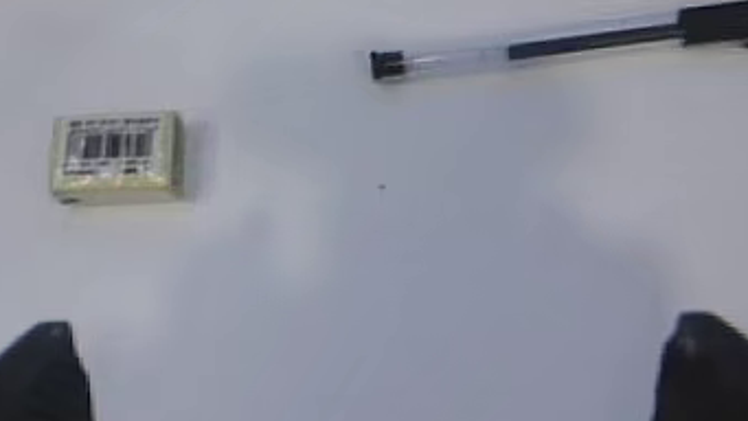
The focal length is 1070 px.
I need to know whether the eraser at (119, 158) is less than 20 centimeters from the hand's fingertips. yes
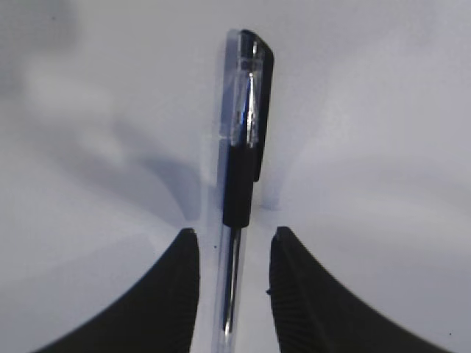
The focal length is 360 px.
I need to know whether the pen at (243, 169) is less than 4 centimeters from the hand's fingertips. yes
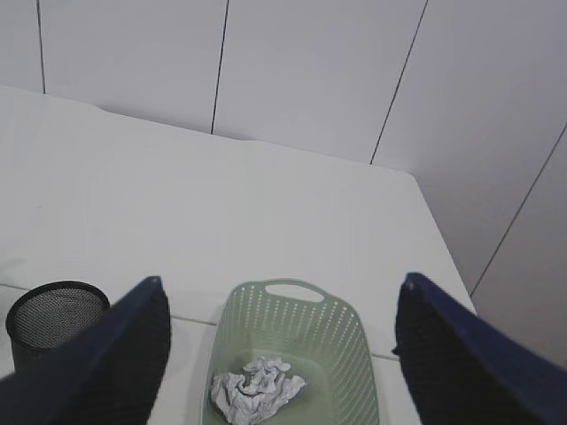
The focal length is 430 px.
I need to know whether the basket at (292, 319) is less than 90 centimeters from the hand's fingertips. yes
